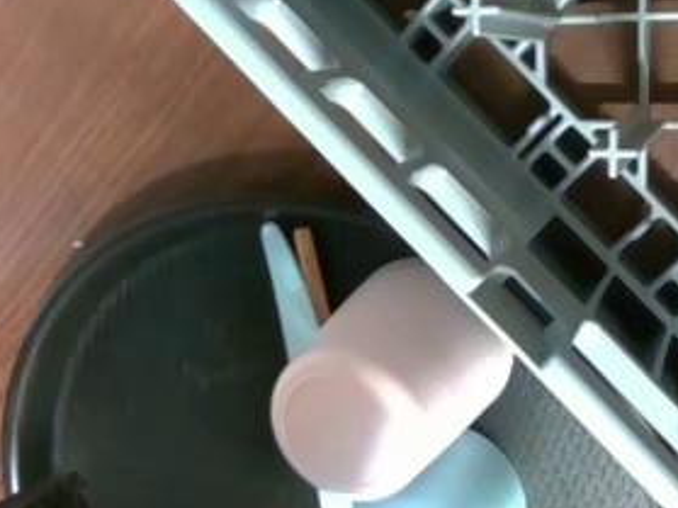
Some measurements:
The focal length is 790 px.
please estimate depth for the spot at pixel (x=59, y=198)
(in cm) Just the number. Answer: 42.2
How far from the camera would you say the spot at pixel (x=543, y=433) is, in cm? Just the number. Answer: 33.1
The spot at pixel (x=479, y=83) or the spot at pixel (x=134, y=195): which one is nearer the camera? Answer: spot at pixel (x=479, y=83)
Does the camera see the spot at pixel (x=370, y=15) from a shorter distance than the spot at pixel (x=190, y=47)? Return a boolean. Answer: true
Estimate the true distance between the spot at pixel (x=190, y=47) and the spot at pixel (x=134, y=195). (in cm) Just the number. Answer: 7.8
